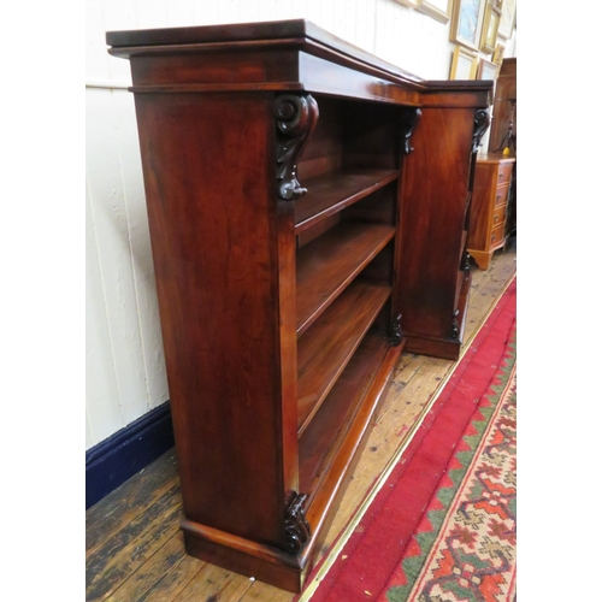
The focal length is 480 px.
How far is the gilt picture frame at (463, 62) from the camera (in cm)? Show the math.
Endpoints: (462, 46), (462, 80)
Actual size ≈ 26.3 cm
Size in the image = 80 − 46 = 34 px
Distance from the camera = focal length × actual size ÷ size in the image = 480 × 26.3 ÷ 34 = 371.3 cm
